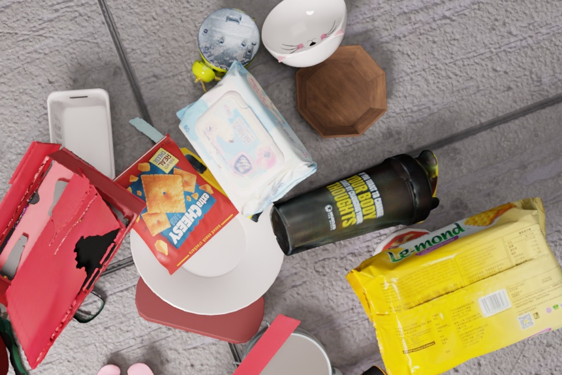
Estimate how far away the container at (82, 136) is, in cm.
80.5
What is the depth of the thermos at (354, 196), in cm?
79.0
